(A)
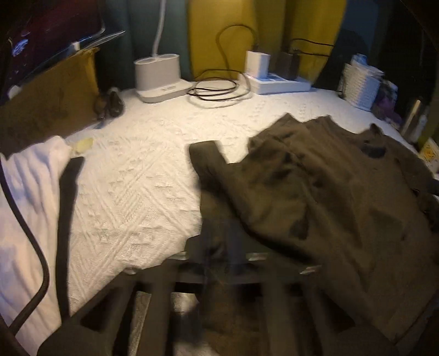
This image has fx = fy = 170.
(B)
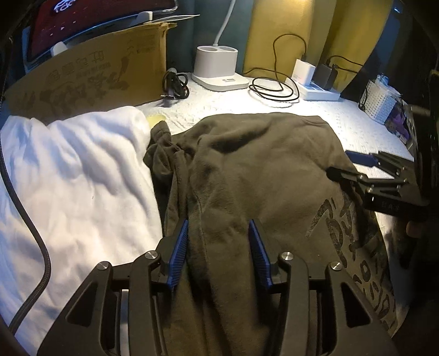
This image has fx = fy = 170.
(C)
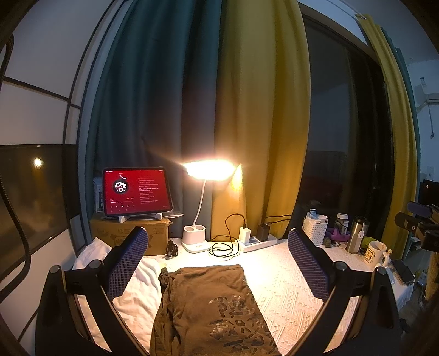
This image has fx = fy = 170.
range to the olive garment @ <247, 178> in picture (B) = 13 centimeters
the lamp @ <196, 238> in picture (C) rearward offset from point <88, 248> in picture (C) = 30 centimeters
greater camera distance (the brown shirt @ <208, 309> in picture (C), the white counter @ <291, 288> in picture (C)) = The white counter
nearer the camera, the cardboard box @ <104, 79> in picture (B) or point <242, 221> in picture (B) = Point <242, 221> in picture (B)
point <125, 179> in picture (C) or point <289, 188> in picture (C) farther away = Point <289, 188> in picture (C)
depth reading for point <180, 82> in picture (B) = 25 centimeters
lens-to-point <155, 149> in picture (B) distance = 14 centimeters
